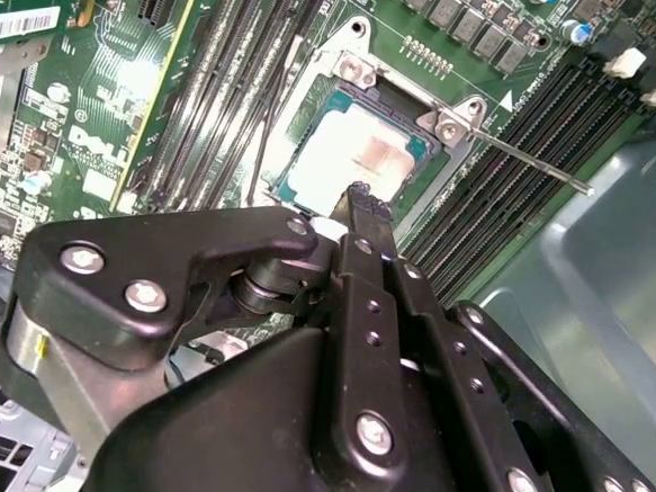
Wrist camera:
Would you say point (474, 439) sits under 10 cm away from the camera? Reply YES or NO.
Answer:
YES
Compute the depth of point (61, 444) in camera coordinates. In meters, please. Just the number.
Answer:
0.240
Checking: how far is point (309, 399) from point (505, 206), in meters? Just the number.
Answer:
0.154
